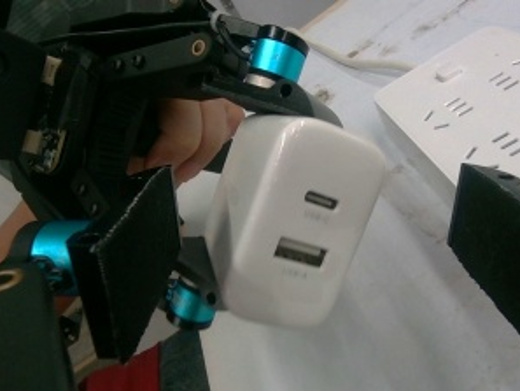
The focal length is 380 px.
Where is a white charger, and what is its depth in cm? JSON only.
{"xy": [305, 170], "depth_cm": 9.6}
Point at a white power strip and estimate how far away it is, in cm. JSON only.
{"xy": [510, 106], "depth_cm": 18.5}
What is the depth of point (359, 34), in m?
0.404
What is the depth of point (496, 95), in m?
0.195
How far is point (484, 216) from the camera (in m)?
0.098
